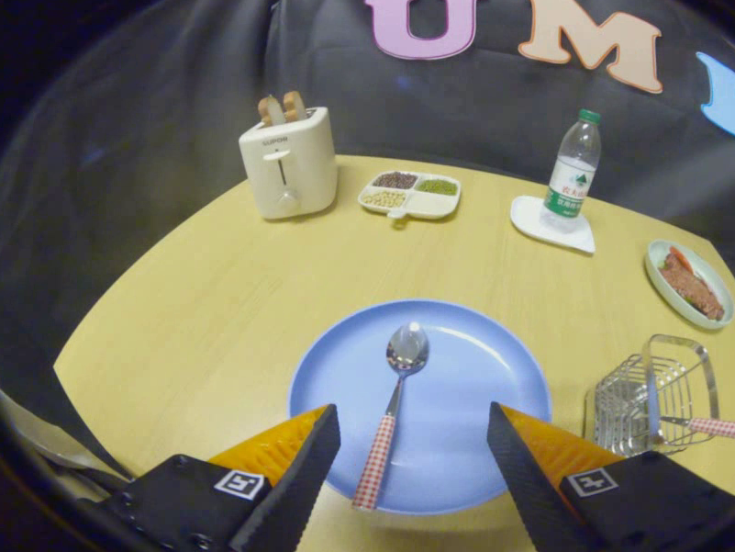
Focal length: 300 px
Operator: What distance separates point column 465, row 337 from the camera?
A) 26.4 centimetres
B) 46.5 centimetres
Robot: A
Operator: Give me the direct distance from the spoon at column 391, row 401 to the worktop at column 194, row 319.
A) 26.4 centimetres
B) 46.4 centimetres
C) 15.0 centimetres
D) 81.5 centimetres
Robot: A
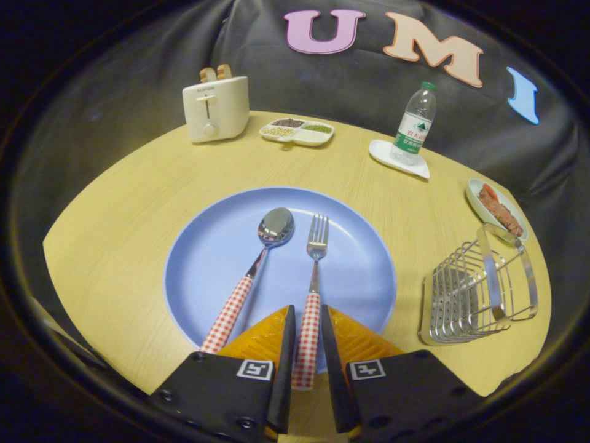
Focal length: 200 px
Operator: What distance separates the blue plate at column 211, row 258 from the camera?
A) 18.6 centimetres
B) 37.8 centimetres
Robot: A
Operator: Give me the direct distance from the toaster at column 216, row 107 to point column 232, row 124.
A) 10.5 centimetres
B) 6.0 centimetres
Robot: B
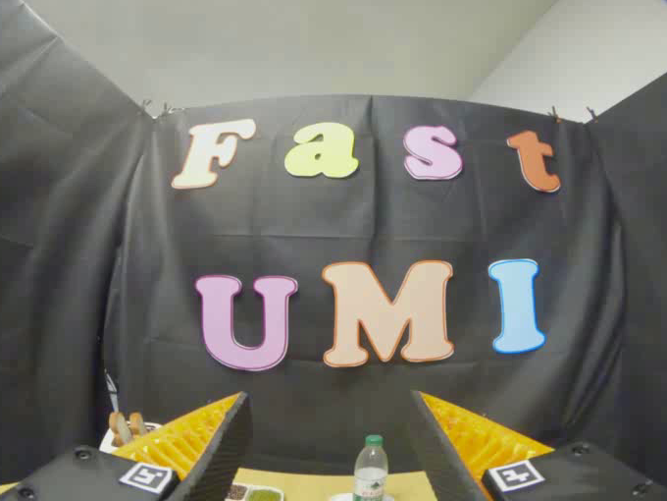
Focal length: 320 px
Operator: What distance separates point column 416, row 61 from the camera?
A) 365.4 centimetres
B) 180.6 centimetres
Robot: B
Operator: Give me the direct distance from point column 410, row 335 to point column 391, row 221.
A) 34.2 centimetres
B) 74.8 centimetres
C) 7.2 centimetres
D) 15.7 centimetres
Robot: A
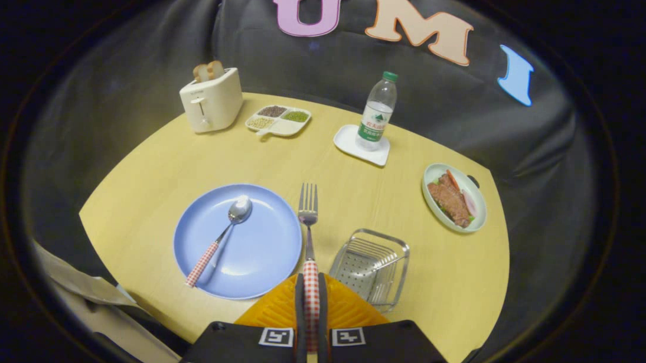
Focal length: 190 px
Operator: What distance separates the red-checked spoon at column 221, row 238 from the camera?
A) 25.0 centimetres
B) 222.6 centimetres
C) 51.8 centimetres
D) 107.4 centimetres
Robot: A
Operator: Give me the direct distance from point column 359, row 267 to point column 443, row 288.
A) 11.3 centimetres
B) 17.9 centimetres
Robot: B
